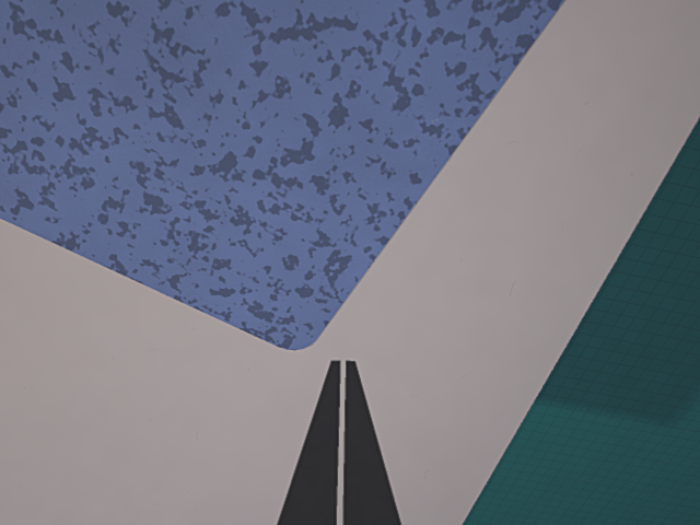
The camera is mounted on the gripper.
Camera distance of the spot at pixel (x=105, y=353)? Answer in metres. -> 0.272 m.
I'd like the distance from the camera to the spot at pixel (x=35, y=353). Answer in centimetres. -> 27.4 cm.
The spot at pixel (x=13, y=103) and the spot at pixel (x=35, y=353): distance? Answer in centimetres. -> 15.2 cm.
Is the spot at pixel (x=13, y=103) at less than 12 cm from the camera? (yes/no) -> No.
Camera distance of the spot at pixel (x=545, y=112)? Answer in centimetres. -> 19.3 cm.
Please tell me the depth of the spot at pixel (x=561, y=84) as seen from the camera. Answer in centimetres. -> 18.7 cm.
